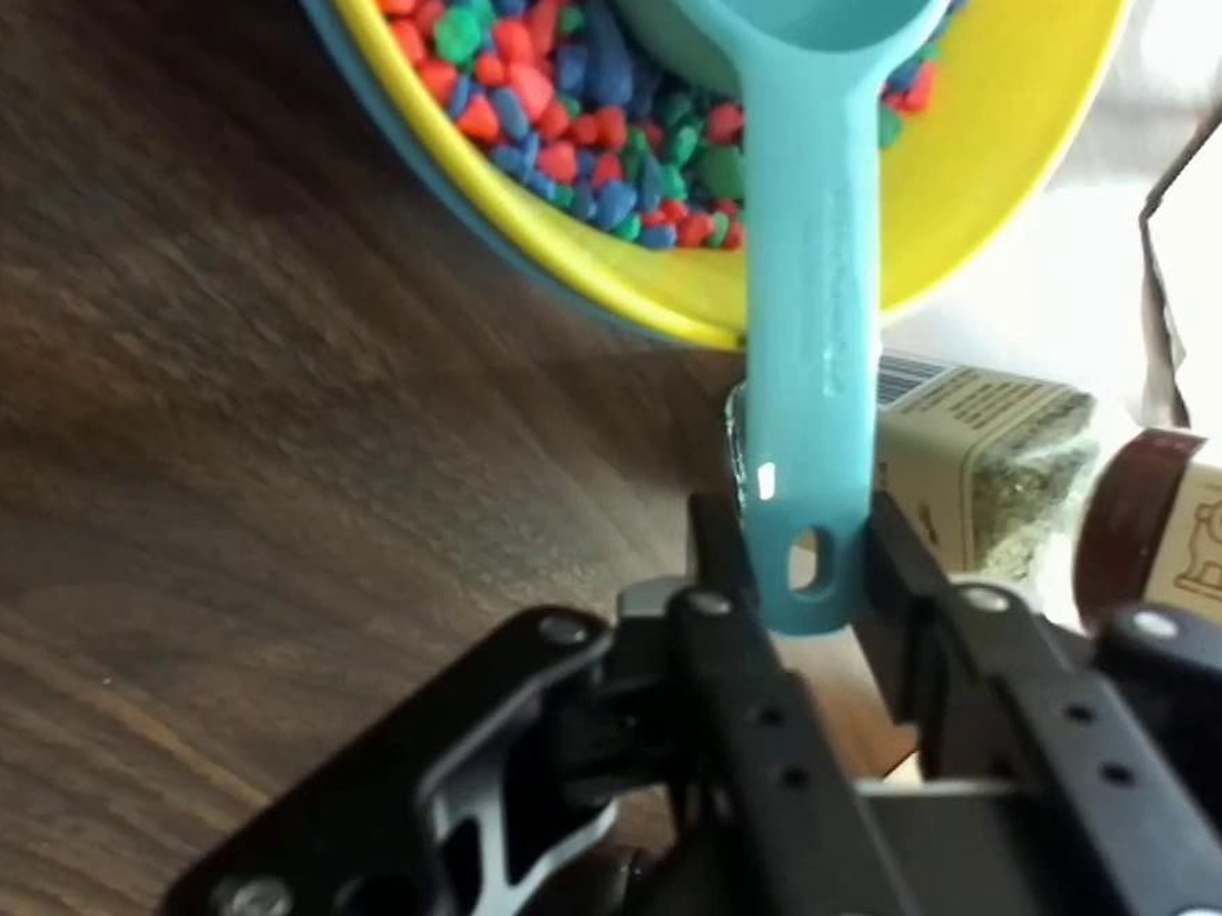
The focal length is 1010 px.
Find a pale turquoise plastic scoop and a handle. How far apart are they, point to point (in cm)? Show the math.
Pale turquoise plastic scoop: at (778, 10), depth ≈ 15.8 cm
Handle: at (808, 100), depth ≈ 14.8 cm
Gap across the image ≈ 1.7 cm
Depth gap = 15.8 − 14.8 = 1.0 cm
Distance = √(gap across the image² + depth gap²) = √(1.7² + 1.0²) = 2.0 cm
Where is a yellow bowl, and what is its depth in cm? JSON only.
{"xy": [1029, 37], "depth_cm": 21.1}
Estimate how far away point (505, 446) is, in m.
0.219
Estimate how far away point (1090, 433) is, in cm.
20.7
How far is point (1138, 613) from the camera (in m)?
0.123
